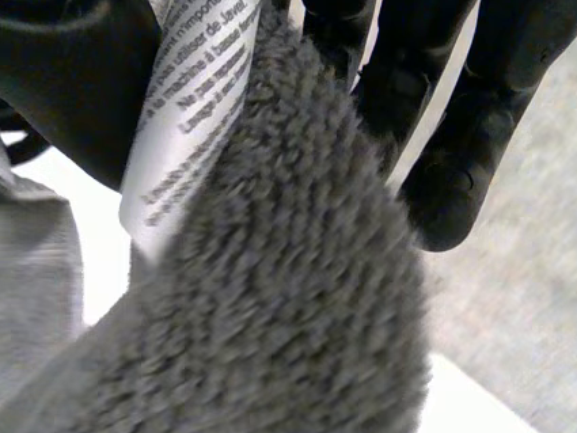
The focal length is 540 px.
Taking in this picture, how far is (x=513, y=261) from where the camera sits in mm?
653

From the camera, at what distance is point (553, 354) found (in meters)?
0.63

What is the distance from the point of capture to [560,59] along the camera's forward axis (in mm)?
629

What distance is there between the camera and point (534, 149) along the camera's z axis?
64.1cm

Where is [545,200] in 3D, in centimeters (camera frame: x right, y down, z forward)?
(29.9, -1.8, 63.7)

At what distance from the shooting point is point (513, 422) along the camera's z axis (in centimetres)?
62.9

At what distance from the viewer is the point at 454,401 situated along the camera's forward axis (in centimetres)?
60.0

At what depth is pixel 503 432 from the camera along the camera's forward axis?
0.59m

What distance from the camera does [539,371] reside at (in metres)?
0.64

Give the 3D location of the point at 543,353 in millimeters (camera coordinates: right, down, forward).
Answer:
(305, 164, 638)

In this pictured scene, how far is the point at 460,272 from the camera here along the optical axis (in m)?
0.68
